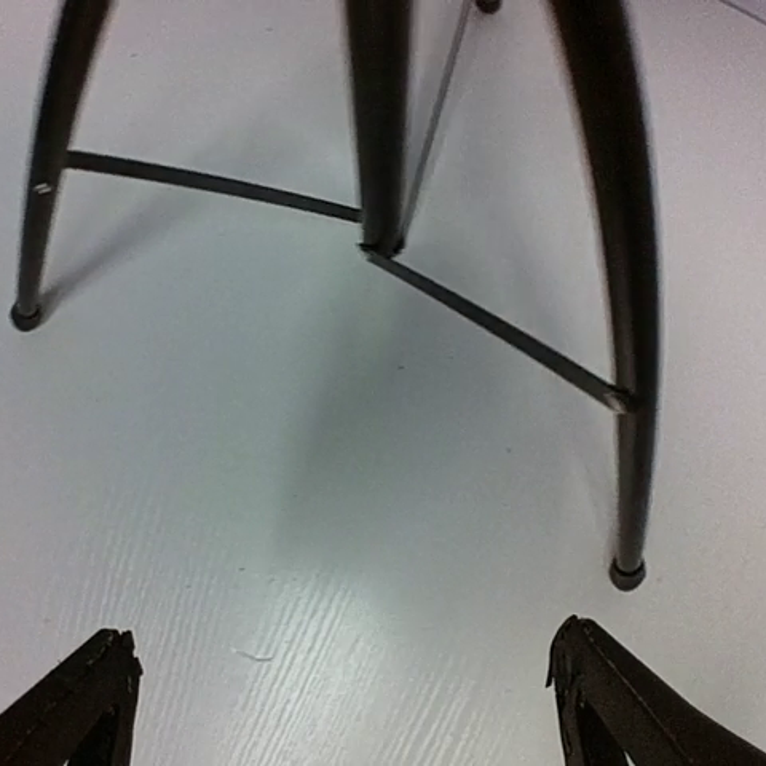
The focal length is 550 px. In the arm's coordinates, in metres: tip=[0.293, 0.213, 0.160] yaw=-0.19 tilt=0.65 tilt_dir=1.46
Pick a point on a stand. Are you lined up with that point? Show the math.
Stand: pixel (592, 31)
Spot straight below the gripper: (365, 555)
Gap right in the picture ≈ 0.043 m
Gap up in the picture ≈ 0.100 m
Picture right, in the arm's axes = (cos(yaw), sin(yaw)) = (cos(-0.19), sin(-0.19)) = (0.982, -0.189)
Picture up, in the arm's axes = (-sin(yaw), cos(yaw)) = (0.189, 0.982)
Move = gap right × picture right + gap up × picture up = 0.043 × (0.982, -0.189) + 0.100 × (0.189, 0.982) = (0.061, 0.090) m
New position = tip + move = (0.293, 0.213) + (0.061, 0.090) = (0.354, 0.303) m
Distance to move = √(0.061² + 0.090²) = 0.109 m
Lined up (within 0.02 m)? 0.109 ≥ 0.02, so no
